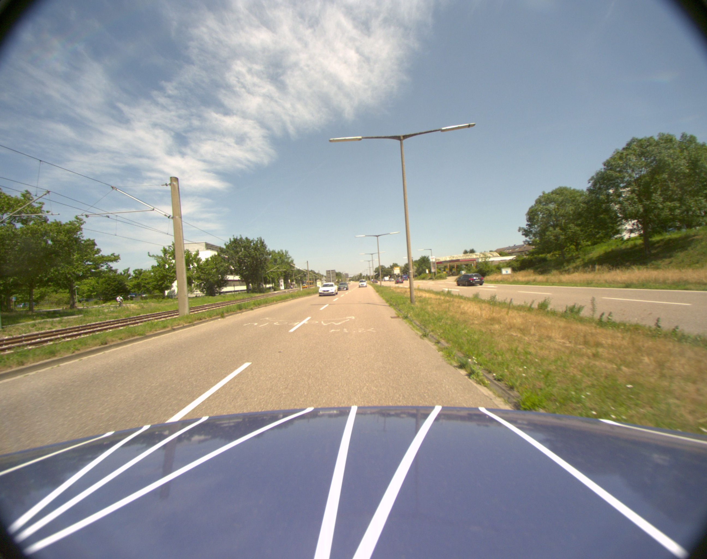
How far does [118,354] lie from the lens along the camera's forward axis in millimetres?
6280

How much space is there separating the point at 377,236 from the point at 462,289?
19032 mm

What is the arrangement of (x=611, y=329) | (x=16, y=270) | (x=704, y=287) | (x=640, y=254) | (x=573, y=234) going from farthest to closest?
(x=573, y=234)
(x=640, y=254)
(x=16, y=270)
(x=704, y=287)
(x=611, y=329)

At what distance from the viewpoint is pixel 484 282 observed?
26.2 meters

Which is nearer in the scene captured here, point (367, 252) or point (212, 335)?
point (212, 335)

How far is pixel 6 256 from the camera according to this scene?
19449mm

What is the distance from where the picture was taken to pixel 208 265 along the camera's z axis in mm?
51407

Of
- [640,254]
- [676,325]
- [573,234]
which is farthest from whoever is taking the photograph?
[573,234]

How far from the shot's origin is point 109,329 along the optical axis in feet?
44.9

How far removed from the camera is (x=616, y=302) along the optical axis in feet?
34.2

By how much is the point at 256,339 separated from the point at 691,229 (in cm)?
3855

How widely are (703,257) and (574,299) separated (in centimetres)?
1669

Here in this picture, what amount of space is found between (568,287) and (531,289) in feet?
7.00

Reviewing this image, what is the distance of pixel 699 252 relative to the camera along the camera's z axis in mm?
19024

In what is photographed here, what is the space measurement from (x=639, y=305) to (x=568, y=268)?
25.7 meters

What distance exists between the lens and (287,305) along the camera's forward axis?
17.9 metres

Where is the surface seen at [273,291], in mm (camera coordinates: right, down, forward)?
(-20493, 2197, 62578)

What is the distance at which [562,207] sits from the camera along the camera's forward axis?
31118mm

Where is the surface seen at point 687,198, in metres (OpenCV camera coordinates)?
(29.45, -7.36, 21.96)

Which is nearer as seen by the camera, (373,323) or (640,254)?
(373,323)

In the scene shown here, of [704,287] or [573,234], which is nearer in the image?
[704,287]

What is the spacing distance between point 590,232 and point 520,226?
8.25 metres

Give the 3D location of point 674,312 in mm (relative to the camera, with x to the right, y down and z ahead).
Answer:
(10070, 957, 7827)
